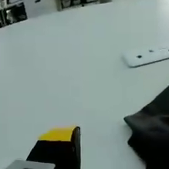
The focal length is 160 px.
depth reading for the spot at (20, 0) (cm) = 184.8
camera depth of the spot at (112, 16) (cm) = 59.8
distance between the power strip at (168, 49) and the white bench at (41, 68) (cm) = 30.5
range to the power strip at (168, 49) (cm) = 33.1
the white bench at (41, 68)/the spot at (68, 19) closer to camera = white bench at (41, 68)
